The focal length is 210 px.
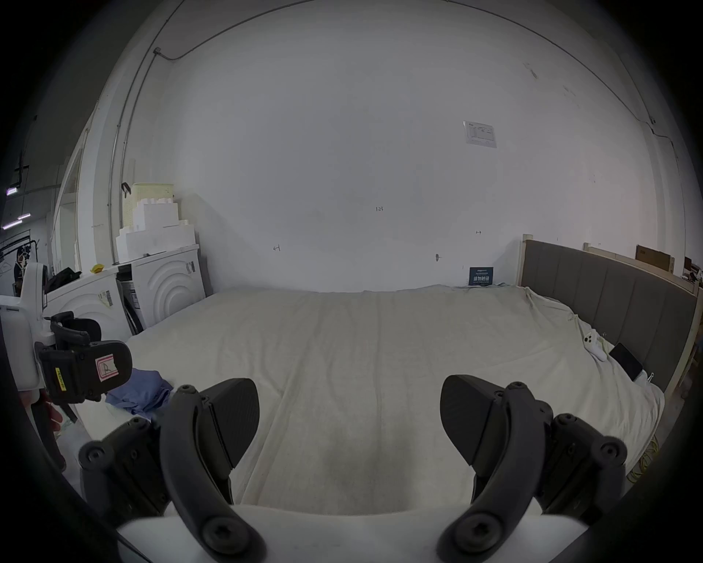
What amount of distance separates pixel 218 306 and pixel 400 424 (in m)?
1.037

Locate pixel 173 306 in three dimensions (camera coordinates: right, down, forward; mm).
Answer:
(-1093, 148, 963)

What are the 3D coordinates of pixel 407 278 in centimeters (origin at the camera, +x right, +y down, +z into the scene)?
(33.4, -2.0, 122.5)

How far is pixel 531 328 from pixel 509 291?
16.86 inches

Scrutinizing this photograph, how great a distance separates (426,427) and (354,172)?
1199 mm

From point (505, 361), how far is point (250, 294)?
128.1 cm

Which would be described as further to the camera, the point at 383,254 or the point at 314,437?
the point at 383,254

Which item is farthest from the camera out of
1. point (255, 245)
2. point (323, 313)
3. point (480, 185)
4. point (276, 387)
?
point (255, 245)

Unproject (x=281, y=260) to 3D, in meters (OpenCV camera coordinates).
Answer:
(-0.453, -0.136, 1.281)

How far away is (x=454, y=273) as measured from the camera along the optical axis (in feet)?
3.888

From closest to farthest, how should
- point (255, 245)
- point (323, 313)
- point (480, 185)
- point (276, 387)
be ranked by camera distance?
point (276, 387) < point (323, 313) < point (480, 185) < point (255, 245)

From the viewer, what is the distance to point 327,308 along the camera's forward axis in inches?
37.08

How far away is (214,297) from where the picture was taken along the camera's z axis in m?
1.104

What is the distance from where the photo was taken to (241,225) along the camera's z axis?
1.247m

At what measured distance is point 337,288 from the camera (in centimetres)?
128.3

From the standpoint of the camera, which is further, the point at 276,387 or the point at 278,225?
the point at 278,225

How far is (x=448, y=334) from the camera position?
65.2 centimetres

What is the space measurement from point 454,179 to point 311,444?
135.3cm

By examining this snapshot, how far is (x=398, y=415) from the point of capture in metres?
0.375

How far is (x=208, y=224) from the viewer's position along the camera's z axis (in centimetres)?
127.0

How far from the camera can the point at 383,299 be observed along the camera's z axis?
1033mm

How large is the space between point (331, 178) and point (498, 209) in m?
1.048
